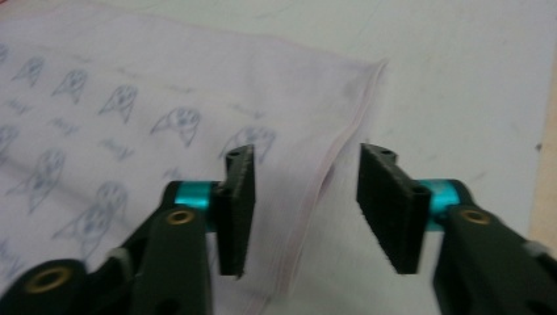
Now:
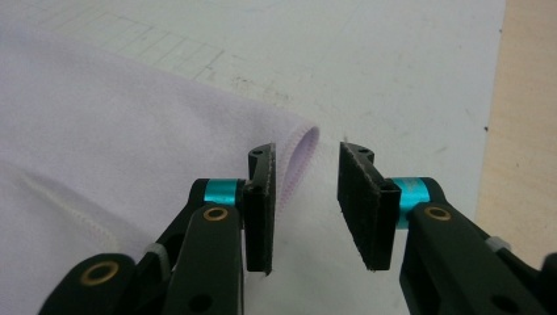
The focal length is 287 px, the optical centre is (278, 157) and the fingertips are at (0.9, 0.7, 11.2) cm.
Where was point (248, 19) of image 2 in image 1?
[259, 25]
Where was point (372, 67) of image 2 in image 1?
[395, 74]
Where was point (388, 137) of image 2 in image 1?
[411, 159]
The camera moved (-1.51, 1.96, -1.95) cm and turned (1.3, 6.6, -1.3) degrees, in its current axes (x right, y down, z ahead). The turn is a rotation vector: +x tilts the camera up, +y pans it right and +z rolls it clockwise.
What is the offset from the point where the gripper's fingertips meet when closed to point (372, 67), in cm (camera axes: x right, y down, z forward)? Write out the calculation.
In image 1: (395, 74)
Lens distortion: small
With the camera's turn undone = (395, 74) rotated by (-1.3, -6.6, 1.3) degrees = (359, 86)
Disparity in y = 86 - 67 = 19 px
Pixels from centre = 86 - 157 = -71 px
Depth = (focal length * move down - pixels from centre * move ahead) / disparity = (287 * 1.96 - (-71) * (-1.95)) / 19 = (562.52 - 138.45) / 19 = 424.07 / 19 = 22.3 cm
Right of the camera = (x - centre x) * depth / focal length = (372 - 278) * 22.3 / 287 = 7.3 cm
Down from the camera = (y - centre y) * depth / focal length = (67 - 157) * 22.3 / 287 = -7.0 cm
Offset = (right, down, depth) - fingertips = (7.3, -7.0, 22.3) - (0.9, 0.7, 11.2) = (6.4, -7.7, 11.1) cm
Is that point where the fingertips would close? no
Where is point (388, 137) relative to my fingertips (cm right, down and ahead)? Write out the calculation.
In image 1: (411, 159)
Lens distortion: small
With the camera's turn undone = (411, 159) rotated by (-1.3, -6.6, 1.3) degrees = (373, 168)
Disparity in y = 168 - 137 = 31 px
Pixels from centre = 168 - 157 = 11 px
Depth = (focal length * move down - pixels from centre * move ahead) / disparity = (287 * 1.96 - 11 * (-1.95)) / 31 = (562.52 - (-21.45)) / 31 = 583.97 / 31 = 18.8 cm
Right of the camera = (x - centre x) * depth / focal length = (388 - 278) * 18.8 / 287 = 7.2 cm
Down from the camera = (y - centre y) * depth / focal length = (137 - 157) * 18.8 / 287 = -1.3 cm
Offset = (right, down, depth) - fingertips = (7.2, -1.3, 18.8) - (0.9, 0.7, 11.2) = (6.3, -2.0, 7.6) cm
Is that point where the fingertips would close? no
